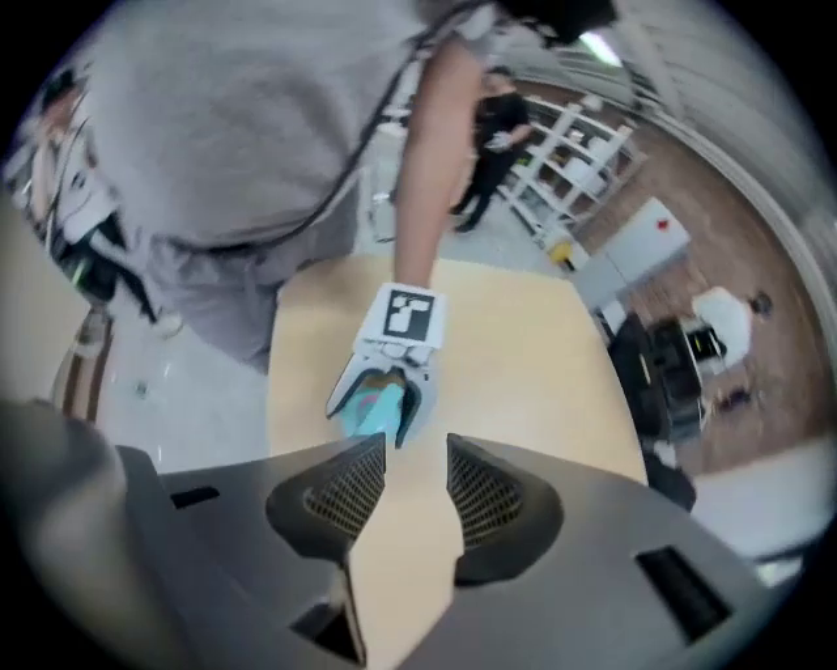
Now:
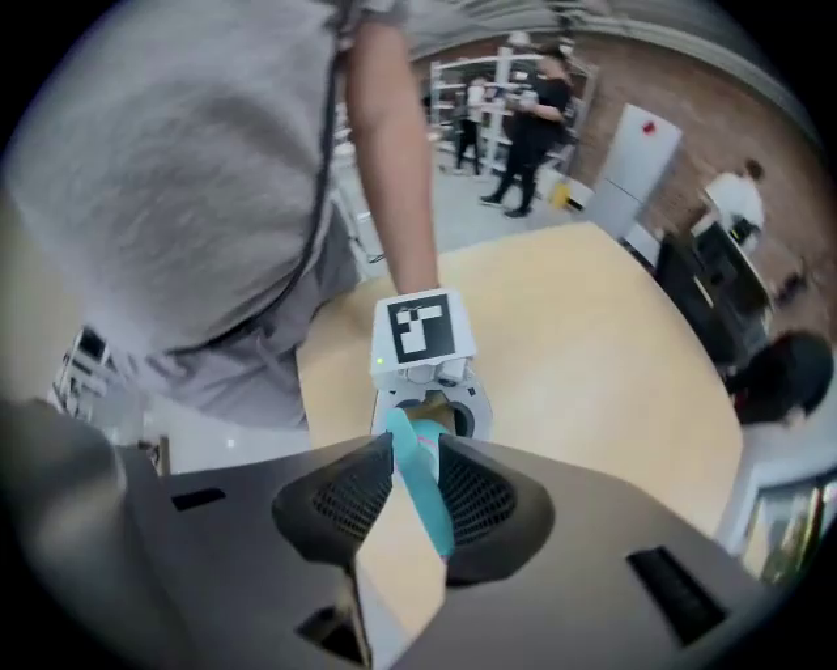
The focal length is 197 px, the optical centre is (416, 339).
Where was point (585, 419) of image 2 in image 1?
[503, 428]
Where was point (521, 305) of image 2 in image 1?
[481, 322]
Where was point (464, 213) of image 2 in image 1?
[470, 234]
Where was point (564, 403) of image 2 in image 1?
[489, 409]
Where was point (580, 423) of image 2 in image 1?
[498, 429]
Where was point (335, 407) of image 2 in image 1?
[300, 350]
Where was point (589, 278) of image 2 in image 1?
[547, 323]
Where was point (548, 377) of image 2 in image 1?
[483, 384]
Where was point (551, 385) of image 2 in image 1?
[483, 391]
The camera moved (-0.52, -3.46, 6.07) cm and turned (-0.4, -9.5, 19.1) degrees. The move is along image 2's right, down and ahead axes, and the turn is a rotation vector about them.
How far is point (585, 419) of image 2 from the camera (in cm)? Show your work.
In image 1: (503, 428)
Lens distortion: too large to triangulate
Estimated depth ≈ 25.4 cm
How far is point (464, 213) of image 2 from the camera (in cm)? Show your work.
In image 1: (470, 234)
Lens distortion: too large to triangulate
Estimated depth ≈ 193.5 cm
